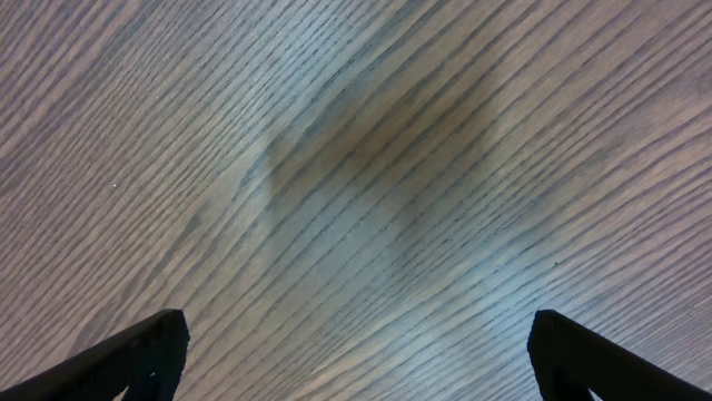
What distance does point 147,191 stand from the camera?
0.654ft

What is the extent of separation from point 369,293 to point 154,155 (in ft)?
0.467

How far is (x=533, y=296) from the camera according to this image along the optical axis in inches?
8.21

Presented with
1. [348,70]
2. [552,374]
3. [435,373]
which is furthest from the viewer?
[435,373]

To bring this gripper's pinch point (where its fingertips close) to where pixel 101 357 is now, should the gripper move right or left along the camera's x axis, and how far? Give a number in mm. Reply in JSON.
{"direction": "left", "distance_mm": 47}

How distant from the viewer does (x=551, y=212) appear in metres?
0.194

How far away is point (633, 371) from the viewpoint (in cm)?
6.2

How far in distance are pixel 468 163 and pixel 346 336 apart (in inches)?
4.95

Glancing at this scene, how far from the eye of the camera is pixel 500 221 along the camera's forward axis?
19.7 centimetres

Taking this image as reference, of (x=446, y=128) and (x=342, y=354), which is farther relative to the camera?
(x=342, y=354)

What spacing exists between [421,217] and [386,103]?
64mm

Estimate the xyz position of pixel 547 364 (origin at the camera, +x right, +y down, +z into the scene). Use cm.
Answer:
(4.7, 4.0, 8.6)

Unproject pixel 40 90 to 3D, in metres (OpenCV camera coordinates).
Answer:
(-0.163, -0.056, 0.186)

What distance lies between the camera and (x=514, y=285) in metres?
0.207

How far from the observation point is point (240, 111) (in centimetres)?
18.6

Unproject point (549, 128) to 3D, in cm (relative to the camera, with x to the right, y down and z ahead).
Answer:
(10.0, -3.6, 18.2)

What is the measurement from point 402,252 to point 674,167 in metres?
0.148

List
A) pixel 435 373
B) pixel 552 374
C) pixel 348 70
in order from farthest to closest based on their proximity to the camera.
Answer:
pixel 435 373
pixel 348 70
pixel 552 374

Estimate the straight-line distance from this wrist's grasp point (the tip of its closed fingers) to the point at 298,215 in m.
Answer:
0.112

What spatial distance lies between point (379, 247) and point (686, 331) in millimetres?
189

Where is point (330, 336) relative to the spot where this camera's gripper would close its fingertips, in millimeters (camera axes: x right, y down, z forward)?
(-13, 50, 126)

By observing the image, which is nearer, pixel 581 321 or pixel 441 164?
pixel 441 164

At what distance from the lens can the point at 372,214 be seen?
0.198 metres

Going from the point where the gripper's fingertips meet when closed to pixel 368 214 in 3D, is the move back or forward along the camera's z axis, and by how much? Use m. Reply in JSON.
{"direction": "forward", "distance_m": 0.103}

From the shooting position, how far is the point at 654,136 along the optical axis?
18.1 centimetres

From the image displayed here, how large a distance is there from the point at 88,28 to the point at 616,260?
30.4 centimetres

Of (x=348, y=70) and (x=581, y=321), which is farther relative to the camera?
(x=581, y=321)
